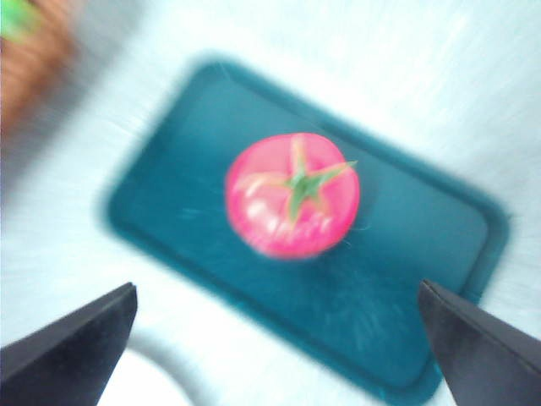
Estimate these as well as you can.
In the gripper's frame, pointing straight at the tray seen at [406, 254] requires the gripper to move down.
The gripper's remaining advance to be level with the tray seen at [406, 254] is 0.13 m.
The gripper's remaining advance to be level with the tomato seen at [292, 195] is 0.09 m.
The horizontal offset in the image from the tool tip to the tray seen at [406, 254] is 0.09 m right.
